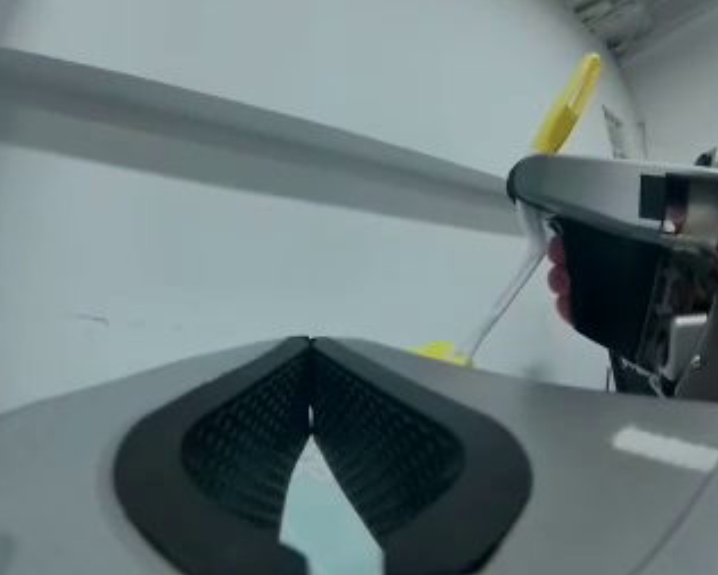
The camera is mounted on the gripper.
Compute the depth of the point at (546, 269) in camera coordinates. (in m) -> 1.764
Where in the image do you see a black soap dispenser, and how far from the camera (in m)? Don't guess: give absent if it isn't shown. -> absent
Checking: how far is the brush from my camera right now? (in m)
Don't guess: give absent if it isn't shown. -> 0.163
